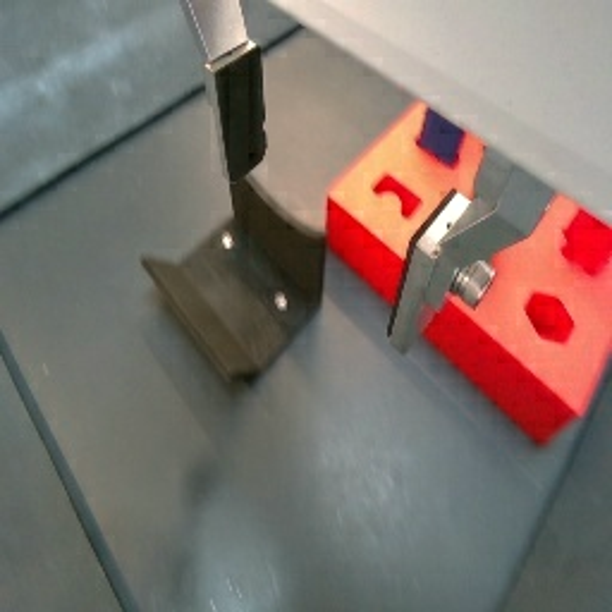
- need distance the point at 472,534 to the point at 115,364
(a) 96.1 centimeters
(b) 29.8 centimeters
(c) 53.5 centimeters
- b
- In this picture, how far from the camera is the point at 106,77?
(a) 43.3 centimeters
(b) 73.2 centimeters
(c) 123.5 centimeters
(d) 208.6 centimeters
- a
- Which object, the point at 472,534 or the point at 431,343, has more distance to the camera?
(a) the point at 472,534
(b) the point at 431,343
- b
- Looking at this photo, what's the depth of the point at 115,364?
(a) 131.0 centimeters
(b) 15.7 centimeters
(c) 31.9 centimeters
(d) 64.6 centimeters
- c
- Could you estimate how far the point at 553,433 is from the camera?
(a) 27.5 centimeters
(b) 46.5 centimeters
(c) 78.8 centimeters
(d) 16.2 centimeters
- a
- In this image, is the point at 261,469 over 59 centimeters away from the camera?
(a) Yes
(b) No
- b
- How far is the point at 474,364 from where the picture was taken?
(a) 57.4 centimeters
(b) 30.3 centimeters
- b
